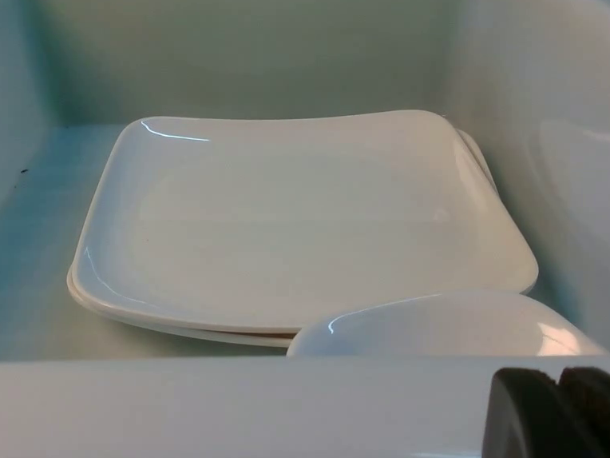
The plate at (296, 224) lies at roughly 448 millimeters from the camera.
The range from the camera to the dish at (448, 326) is 323 millimeters.
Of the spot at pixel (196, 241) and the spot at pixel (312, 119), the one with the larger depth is the spot at pixel (312, 119).
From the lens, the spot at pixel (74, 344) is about 372 millimeters away.
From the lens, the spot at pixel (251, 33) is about 552 millimeters away.
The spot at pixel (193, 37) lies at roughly 550 millimeters from the camera.
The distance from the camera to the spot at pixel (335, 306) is 380 millimeters.
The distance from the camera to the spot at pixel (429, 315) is 324 millimeters.
